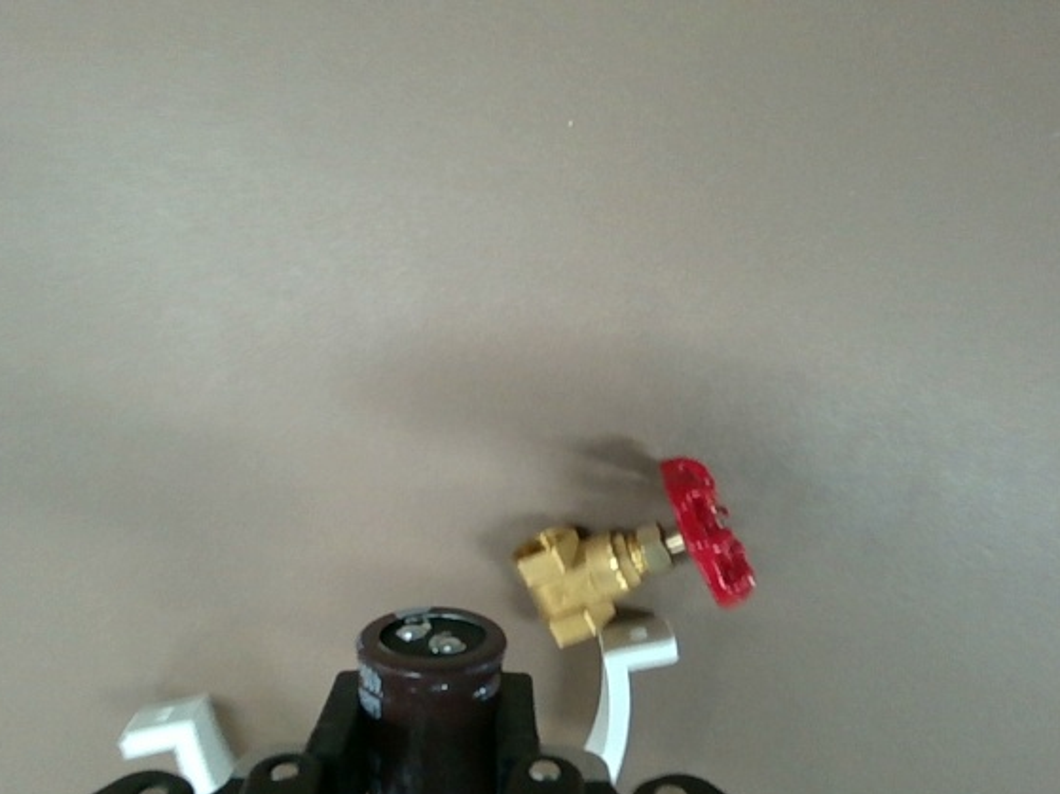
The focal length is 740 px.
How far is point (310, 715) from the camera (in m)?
0.280
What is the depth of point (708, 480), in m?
0.236
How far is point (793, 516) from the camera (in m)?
0.266
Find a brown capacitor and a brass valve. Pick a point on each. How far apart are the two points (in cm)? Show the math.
Brown capacitor: at (427, 662), depth ≈ 13.9 cm
Brass valve: at (575, 577), depth ≈ 24.5 cm
Gap in the image plane ≈ 4.2 cm
Depth gap = 24.5 − 13.9 = 10.6 cm
Total distance = √(gap in the image plane² + depth gap²) = √(4.2² + 10.6²) = 11.4 cm
